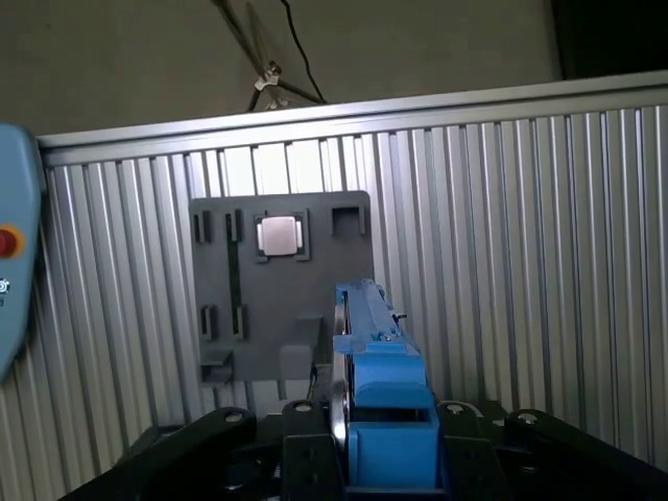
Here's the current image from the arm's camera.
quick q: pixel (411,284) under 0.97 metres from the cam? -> yes
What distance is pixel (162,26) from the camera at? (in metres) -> 1.270 metres
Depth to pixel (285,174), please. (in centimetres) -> 47.3 centimetres
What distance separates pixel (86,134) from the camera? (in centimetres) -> 47.1 centimetres
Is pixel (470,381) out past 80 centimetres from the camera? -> no
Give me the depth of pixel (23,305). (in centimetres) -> 44.9 centimetres
